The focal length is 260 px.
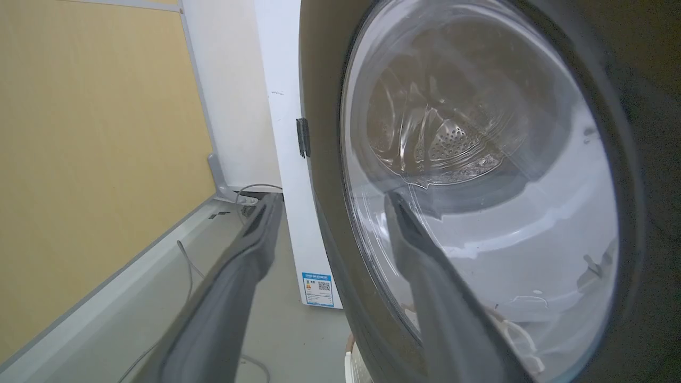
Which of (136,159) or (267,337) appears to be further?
(136,159)

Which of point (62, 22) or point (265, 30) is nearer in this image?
point (265, 30)

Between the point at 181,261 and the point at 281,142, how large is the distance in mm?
690

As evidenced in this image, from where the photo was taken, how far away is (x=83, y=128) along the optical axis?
2.003 feet

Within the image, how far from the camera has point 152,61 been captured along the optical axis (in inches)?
30.34

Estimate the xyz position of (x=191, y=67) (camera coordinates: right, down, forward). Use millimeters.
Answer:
(-524, -425, 912)

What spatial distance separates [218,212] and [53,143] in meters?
0.621

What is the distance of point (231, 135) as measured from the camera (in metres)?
1.052

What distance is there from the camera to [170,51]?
0.825 metres

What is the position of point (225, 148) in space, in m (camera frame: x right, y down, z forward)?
(-0.471, -0.157, 1.088)

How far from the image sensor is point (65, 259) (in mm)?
596

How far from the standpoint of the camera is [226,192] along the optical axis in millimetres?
1111

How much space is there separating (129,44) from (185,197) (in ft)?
1.667

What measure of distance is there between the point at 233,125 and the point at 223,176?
0.234 metres

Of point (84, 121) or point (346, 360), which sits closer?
point (346, 360)

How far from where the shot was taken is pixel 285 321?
2.095 ft

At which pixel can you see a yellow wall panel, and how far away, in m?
(79, 159), 0.610 m

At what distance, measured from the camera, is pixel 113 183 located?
0.698 meters
